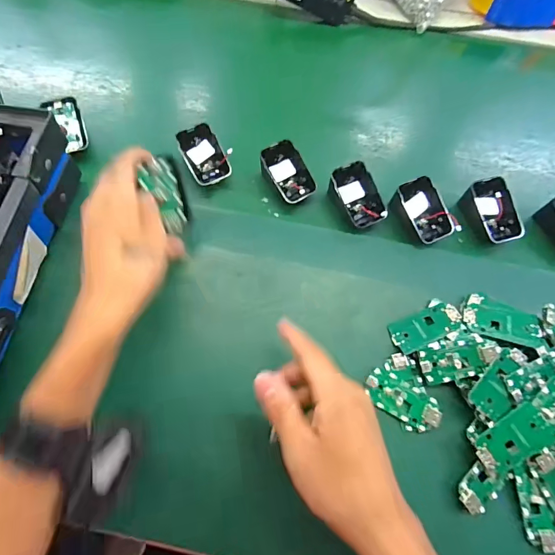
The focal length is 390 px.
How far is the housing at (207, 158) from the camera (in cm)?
44.6
